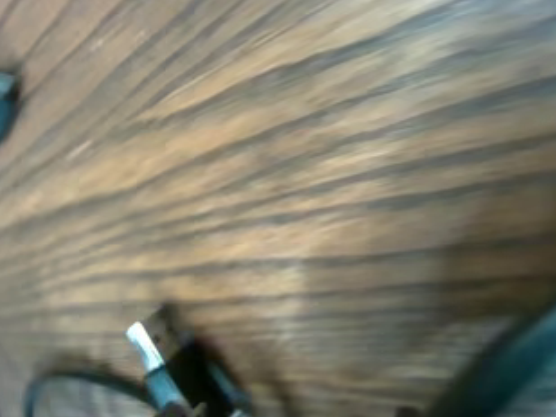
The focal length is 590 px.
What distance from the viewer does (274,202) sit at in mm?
113

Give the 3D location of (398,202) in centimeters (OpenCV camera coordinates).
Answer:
(2.0, -0.1, 9.7)

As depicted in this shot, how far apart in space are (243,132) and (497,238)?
4.9 cm

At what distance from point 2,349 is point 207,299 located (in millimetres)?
142

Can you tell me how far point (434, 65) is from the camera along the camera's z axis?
0.08m

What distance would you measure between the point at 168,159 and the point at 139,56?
22mm

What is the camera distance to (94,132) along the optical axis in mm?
134

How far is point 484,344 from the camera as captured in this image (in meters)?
0.10

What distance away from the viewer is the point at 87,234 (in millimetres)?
158

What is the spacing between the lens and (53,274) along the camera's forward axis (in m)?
0.18

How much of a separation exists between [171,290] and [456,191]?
3.28 inches

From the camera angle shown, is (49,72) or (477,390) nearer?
(477,390)

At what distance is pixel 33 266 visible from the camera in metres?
0.19

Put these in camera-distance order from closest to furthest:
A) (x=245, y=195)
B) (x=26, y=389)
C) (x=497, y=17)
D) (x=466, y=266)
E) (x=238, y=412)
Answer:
(x=497, y=17) < (x=466, y=266) < (x=245, y=195) < (x=238, y=412) < (x=26, y=389)

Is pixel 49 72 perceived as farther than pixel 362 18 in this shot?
Yes

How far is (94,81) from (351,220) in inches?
2.49

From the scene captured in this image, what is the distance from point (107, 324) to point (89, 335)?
0.01 m

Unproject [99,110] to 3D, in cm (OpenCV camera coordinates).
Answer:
(-3.9, -2.1, 13.0)

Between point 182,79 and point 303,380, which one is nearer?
point 182,79

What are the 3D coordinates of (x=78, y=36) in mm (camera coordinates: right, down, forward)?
(-41, -35, 122)

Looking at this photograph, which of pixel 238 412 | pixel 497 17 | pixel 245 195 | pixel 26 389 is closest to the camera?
pixel 497 17

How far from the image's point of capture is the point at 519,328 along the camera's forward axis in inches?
3.75

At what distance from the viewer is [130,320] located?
0.554 ft
